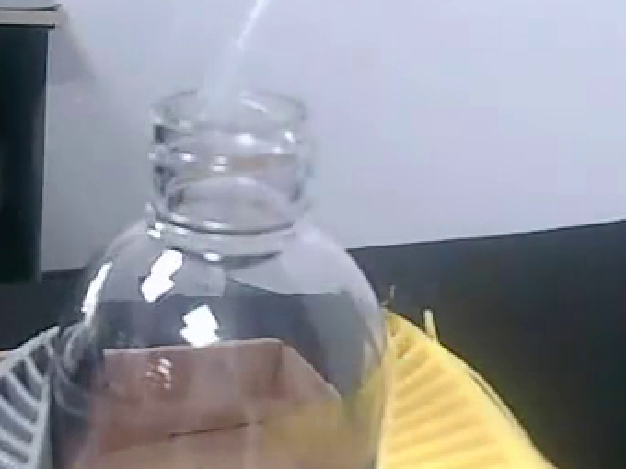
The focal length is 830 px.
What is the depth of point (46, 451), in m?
0.105
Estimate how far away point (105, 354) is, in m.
0.104
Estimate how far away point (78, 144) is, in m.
1.578
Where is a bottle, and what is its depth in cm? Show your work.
Location: (220, 361)
Edges: (54, 364), (385, 364)
Size in pixels = 385 - 54 = 331 px
True size ~ 4.3 cm
Depth = focal length * true size / size in pixels = 830 * 4.3 / 331 = 10.8 cm
